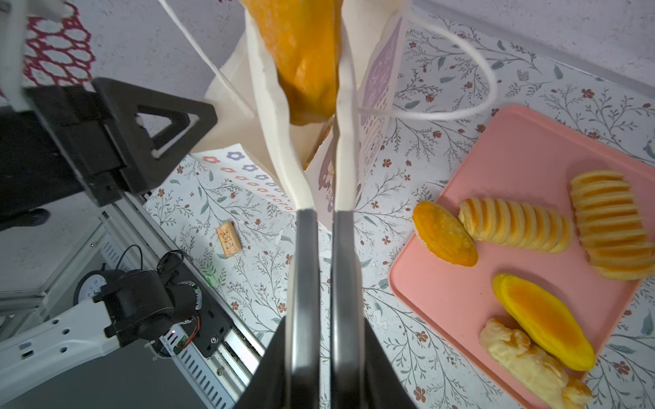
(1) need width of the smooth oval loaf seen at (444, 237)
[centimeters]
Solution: 5.9
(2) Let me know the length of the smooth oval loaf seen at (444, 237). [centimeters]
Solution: 11.4
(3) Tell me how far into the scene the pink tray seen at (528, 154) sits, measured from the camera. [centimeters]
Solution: 38.7
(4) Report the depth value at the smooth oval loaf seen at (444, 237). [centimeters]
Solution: 33.1
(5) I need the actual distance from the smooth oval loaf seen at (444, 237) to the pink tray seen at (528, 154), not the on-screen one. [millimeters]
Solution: 219
